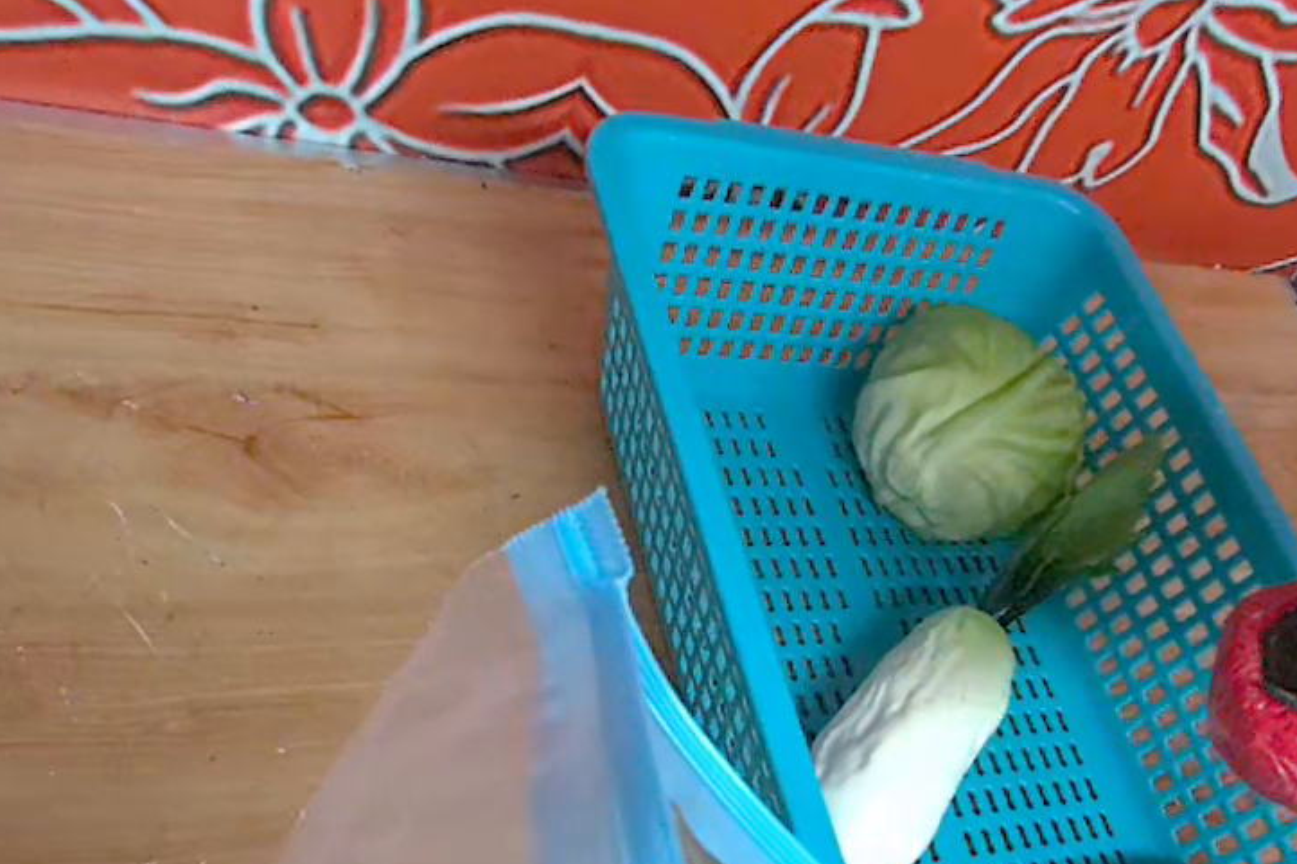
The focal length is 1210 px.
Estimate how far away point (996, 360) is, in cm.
50.4
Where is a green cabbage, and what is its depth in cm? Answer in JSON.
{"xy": [976, 417], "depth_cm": 49.4}
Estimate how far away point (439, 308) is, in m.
0.524
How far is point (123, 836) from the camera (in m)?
0.364
